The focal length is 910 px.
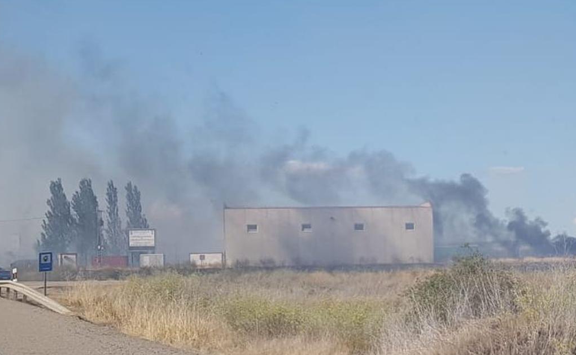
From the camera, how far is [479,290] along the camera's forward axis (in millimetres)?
18194

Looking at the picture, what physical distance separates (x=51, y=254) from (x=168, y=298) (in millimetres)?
17819

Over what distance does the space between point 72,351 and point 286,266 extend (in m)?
57.4

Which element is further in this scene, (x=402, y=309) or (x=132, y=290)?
(x=132, y=290)

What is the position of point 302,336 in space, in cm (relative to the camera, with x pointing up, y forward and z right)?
(-371, 2126, 34)

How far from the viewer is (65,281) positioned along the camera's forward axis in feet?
212

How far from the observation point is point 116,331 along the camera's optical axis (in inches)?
939

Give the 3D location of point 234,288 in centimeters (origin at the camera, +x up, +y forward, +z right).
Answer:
(-396, 3247, -190)

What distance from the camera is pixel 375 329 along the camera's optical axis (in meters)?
19.9

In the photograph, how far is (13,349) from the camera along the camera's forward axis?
1957cm

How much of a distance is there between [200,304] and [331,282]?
91.5ft

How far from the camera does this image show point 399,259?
75.2 metres

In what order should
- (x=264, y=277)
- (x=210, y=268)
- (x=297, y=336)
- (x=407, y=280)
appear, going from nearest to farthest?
(x=297, y=336) < (x=407, y=280) < (x=264, y=277) < (x=210, y=268)

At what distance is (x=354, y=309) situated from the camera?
23.2 metres

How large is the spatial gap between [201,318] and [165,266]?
55129 mm

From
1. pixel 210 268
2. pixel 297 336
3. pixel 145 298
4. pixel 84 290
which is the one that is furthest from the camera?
pixel 210 268

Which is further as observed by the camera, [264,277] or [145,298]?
[264,277]

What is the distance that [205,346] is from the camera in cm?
2042

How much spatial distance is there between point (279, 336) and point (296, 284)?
28.6m

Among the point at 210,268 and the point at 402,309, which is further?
the point at 210,268

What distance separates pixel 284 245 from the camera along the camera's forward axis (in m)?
77.9

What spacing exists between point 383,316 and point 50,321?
11.3 m

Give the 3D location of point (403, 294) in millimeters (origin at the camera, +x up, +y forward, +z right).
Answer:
(-2774, 21605, 2740)
